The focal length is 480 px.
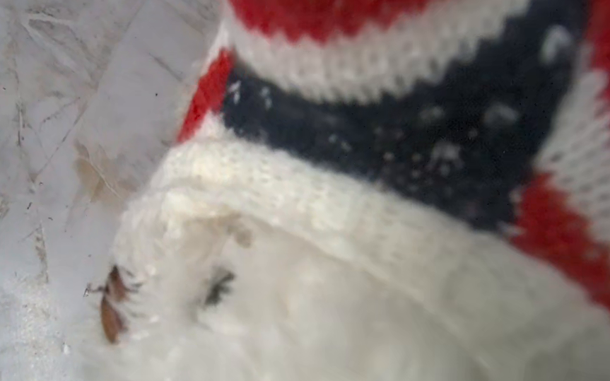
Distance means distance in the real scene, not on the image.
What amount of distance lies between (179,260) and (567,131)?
7.6cm

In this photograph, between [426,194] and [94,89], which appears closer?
[426,194]

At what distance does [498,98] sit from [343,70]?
0.085 ft

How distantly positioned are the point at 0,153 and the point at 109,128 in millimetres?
75

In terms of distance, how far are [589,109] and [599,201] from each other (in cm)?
1.5

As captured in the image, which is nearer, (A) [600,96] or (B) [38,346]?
(A) [600,96]

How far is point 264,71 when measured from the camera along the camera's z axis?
9.1cm

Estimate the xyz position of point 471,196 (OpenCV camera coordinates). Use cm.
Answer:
(2.8, 0.1, 9.0)

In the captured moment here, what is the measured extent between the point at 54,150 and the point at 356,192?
0.892 ft

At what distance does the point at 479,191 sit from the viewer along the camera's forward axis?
9.0cm

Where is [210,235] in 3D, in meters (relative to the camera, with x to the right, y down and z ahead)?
(-0.021, 0.009, 0.101)

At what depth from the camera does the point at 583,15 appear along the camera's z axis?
90 millimetres

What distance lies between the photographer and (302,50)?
8.6 cm

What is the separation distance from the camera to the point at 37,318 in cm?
25.4

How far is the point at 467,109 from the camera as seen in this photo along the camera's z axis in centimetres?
8.8

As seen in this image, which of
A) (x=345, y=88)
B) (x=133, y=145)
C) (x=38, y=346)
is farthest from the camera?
(x=133, y=145)

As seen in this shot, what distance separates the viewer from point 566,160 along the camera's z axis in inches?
3.60

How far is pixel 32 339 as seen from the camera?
0.817 ft

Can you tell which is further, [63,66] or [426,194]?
[63,66]

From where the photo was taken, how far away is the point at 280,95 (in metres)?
0.092

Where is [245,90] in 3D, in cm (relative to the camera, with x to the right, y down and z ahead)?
(-1.3, -1.8, 9.5)

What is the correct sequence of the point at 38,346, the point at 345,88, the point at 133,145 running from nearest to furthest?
1. the point at 345,88
2. the point at 38,346
3. the point at 133,145
